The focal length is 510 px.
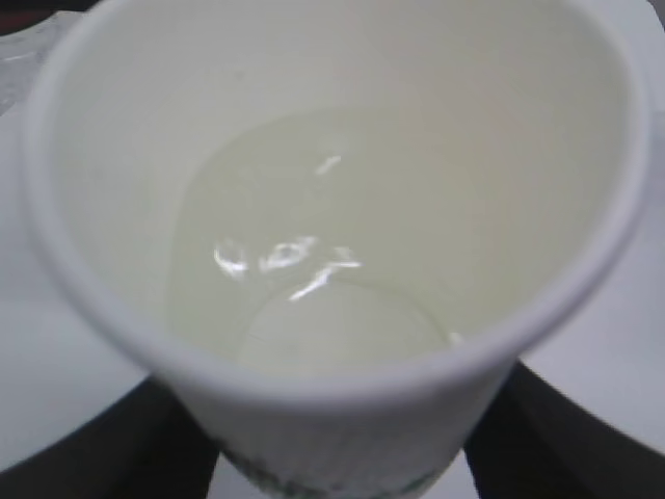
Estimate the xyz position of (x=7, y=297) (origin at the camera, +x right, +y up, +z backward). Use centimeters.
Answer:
(-20.2, -4.1, -32.1)

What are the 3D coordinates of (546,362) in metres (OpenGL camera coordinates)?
(0.111, -0.068, -0.268)

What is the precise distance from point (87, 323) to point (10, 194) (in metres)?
0.15

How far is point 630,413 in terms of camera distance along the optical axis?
0.25 metres

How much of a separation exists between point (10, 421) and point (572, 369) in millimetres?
289

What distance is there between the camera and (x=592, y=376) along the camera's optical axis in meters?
0.26

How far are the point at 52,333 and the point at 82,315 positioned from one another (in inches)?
0.71

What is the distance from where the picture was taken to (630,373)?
0.26 meters

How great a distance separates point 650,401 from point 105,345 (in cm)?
28.8

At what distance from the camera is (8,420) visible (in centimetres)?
26.5

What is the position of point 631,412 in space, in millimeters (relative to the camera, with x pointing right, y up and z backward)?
(144, -86, -248)

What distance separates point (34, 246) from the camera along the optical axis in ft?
1.14

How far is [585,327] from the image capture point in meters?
0.28

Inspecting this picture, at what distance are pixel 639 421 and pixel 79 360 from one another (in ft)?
0.95

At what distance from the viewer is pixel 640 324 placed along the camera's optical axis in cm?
28.0

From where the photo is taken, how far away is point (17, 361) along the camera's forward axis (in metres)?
0.29

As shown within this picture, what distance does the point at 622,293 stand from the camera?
0.964ft
